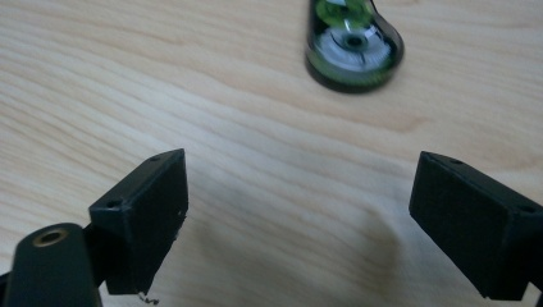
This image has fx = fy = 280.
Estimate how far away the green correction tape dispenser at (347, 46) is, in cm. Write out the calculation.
True span ≈ 4.6 cm
Edges: (307, 46), (402, 46)
Apparent span = 402 - 307 = 95 px
Depth = focal length × true span / apparent span = 280 × 4.6 / 95 = 13.6 cm
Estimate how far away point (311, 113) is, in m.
0.13
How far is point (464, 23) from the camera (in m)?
0.17
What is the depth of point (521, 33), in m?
0.17
